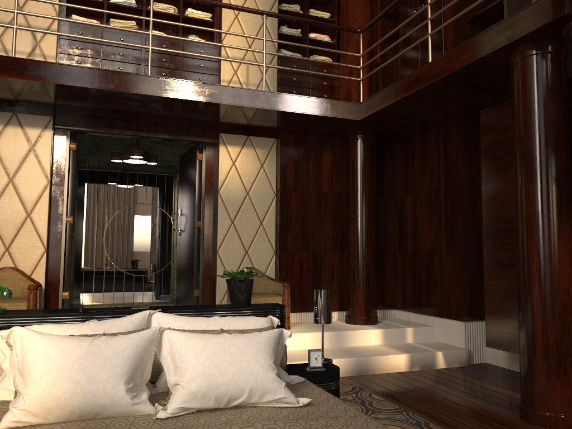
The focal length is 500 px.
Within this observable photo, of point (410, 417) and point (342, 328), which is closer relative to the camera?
point (410, 417)

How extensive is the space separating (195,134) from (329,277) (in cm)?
199

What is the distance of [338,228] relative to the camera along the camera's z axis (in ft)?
17.0

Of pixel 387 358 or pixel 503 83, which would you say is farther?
pixel 387 358

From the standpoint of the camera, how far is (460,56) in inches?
132

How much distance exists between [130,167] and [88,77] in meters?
2.71

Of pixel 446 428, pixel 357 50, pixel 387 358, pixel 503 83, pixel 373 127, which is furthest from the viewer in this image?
pixel 357 50

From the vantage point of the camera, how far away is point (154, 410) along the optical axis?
1680 mm

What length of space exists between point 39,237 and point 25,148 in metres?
0.77

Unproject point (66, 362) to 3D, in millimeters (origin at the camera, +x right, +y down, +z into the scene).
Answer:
(-720, 484, 1624)

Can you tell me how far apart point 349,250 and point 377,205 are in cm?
74

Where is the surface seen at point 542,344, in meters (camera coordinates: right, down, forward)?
(1.44, 0.73, 2.78)

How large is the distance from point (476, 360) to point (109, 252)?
14.5 ft

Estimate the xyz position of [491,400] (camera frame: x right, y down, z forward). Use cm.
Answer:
(135, 122, 327)

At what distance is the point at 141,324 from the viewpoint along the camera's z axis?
2187 mm

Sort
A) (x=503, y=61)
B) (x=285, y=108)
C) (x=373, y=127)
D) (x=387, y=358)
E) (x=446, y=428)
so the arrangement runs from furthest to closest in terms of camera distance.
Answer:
(x=373, y=127), (x=285, y=108), (x=387, y=358), (x=503, y=61), (x=446, y=428)

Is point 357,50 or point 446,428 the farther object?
point 357,50

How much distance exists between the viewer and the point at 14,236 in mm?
4188

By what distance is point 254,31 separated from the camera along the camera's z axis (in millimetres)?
5108

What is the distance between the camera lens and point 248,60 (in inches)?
199

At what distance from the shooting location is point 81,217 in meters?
6.17

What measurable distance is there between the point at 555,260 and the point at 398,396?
1.34m

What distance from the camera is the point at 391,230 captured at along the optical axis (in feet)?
17.7
